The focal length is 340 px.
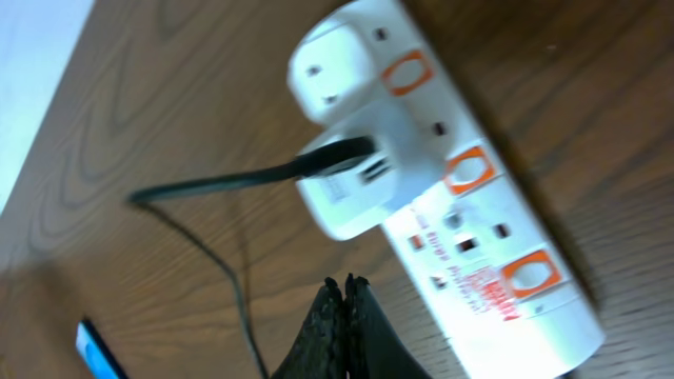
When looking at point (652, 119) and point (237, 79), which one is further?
point (237, 79)

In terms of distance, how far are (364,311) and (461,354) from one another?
13.3cm

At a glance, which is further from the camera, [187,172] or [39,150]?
[39,150]

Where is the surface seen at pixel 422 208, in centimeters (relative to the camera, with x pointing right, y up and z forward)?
(4.4, -1.0, 17.0)

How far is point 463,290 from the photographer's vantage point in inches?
6.60

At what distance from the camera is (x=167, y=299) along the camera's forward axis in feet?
1.201

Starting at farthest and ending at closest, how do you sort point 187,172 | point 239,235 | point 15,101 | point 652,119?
point 15,101, point 187,172, point 239,235, point 652,119

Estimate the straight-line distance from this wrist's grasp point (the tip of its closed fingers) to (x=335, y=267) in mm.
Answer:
145

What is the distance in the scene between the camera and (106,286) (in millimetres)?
443

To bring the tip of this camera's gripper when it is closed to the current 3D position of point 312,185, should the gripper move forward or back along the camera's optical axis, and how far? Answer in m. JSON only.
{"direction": "forward", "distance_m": 0.070}

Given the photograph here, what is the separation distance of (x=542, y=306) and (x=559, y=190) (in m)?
0.054

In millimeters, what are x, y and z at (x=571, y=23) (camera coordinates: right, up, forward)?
(102, 71, 146)

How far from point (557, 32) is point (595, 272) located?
0.364ft

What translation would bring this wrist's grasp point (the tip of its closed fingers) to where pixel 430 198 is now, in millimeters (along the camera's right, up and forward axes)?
(47, 30, 72)

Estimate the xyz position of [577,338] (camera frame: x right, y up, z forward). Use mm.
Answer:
(106, -66, 147)

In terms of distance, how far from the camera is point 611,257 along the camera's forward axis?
0.154 metres

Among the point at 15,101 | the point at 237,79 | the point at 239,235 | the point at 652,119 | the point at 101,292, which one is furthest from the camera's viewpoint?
the point at 101,292

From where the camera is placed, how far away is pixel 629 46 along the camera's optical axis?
138 millimetres

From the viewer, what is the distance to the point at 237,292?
11.85 inches

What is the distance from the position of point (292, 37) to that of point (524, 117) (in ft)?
0.482

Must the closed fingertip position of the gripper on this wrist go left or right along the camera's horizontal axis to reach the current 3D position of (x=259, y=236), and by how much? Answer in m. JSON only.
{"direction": "left", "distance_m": 0.059}

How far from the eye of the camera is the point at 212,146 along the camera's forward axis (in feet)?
0.924

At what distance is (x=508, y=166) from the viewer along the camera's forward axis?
0.169 metres

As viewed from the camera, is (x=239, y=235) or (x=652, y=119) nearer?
(x=652, y=119)

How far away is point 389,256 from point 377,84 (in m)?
0.105

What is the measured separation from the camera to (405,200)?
0.145 meters

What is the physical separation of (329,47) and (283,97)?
0.218 ft
